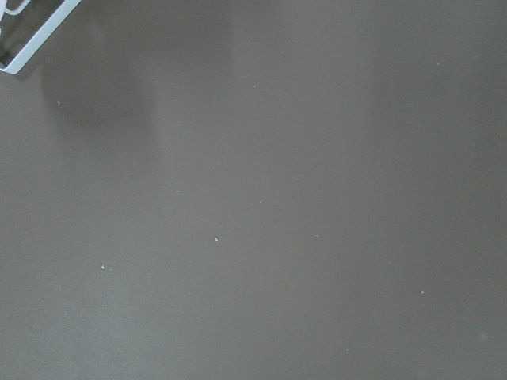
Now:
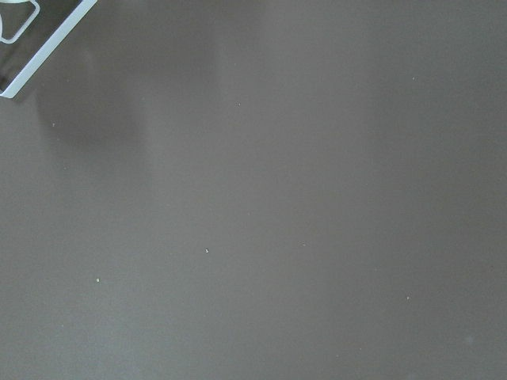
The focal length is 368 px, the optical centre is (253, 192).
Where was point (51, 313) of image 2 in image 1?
[53, 299]
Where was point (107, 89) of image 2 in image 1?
[116, 67]
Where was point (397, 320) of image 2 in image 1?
[411, 315]
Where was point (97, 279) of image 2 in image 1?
[102, 266]
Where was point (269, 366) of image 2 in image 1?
[278, 358]
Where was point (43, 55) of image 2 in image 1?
[49, 28]
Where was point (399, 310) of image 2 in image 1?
[413, 305]
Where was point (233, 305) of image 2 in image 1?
[242, 295]
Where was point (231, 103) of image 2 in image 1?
[246, 85]
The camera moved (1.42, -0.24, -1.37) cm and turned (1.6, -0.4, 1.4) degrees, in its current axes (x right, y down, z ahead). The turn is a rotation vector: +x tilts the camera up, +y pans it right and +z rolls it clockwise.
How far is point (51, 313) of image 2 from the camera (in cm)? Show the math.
Same point in image 1: (53, 299)
Lens distortion: small
Corrected for the turn = (53, 299) rotated by (-1.6, 0.4, -1.4) degrees = (57, 315)
Disparity in x = 57 - 51 = 6 px, too small to triangulate
Depth by eye: about 35.4 cm
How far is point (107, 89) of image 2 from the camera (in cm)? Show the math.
Same point in image 1: (116, 67)
Lens distortion: small
Corrected for the turn = (116, 67) rotated by (-1.6, 0.4, -1.4) degrees = (117, 82)
Disparity in x = 117 - 107 = 10 px
Pixels from centre = 117 - 253 = -136 px
Depth = (focal length * move right - pixels from centre * move ahead) / disparity = (368 * 1.42 - (-136) * (-1.37)) / 10 = (522.56 - 186.32) / 10 = 336.24 / 10 = 33.6 cm
